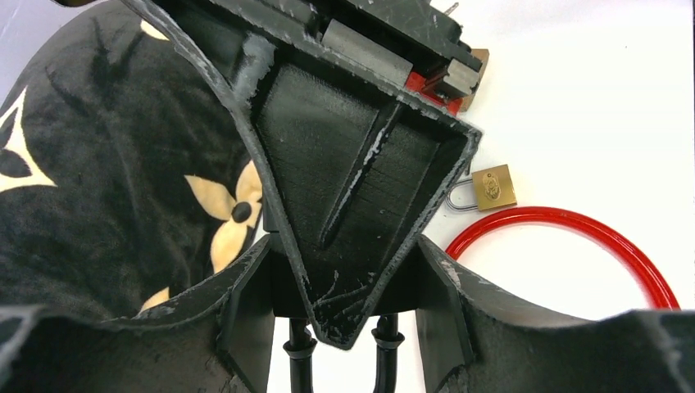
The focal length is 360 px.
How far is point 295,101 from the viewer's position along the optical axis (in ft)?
0.304

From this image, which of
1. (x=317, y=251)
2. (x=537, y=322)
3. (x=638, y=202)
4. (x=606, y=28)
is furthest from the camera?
(x=606, y=28)

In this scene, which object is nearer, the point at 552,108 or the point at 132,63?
the point at 552,108

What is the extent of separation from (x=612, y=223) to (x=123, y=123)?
45.0 cm

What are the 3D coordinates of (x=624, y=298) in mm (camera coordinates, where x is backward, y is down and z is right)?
(-241, 69, 186)

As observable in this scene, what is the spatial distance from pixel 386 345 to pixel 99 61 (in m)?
0.425

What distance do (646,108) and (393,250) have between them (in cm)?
28.2

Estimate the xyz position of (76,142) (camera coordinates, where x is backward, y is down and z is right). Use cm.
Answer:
(-35.2, -5.6, -27.7)

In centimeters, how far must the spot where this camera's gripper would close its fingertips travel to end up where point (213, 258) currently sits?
32.7

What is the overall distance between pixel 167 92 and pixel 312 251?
35.9 cm

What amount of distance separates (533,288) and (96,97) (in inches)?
17.78

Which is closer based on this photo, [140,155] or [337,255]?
[337,255]

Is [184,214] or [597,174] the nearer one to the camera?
[597,174]

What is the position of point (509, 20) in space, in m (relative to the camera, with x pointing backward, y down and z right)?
(-0.359, -0.181, 0.159)

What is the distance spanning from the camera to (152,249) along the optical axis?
1.188ft

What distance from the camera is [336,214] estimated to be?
0.102 m

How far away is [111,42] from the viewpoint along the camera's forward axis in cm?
38.7

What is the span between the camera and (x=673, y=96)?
0.873 feet

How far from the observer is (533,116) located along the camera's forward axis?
31.4 cm

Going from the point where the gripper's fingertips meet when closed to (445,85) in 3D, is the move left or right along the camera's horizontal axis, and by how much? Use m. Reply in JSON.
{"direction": "right", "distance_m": 0.028}

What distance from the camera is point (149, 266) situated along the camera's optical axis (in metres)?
0.360

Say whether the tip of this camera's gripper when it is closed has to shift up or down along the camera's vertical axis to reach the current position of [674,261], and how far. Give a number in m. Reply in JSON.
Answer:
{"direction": "down", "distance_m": 0.024}

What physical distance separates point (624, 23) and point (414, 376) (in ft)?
1.145

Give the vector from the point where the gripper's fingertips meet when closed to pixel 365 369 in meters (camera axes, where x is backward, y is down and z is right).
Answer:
(-0.165, 0.135, 0.013)

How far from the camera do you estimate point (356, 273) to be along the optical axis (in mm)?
112

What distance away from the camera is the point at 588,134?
28.7 centimetres

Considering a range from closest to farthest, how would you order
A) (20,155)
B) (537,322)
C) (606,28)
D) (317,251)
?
(537,322) → (317,251) → (606,28) → (20,155)
